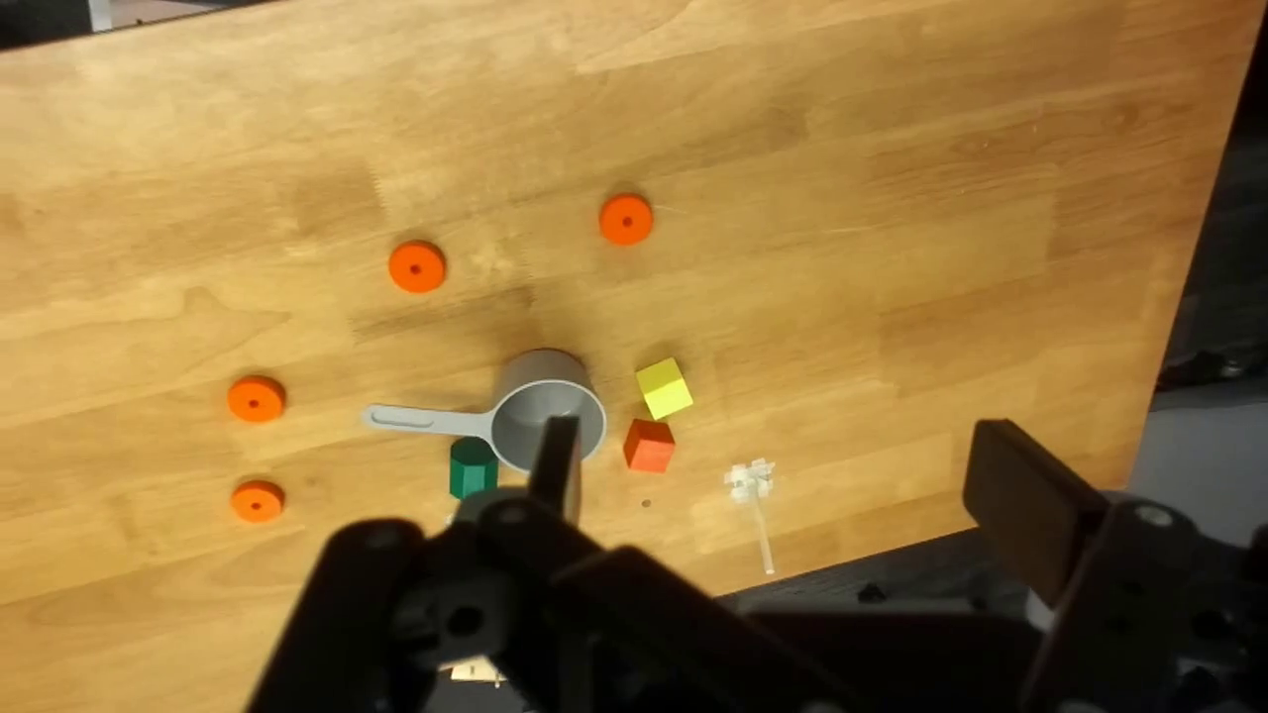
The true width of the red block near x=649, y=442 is 3.9 cm.
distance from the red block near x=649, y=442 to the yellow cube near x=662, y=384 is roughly 5.4 cm
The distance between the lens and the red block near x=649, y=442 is 59.0 cm.
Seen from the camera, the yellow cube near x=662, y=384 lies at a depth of 56.7 cm.
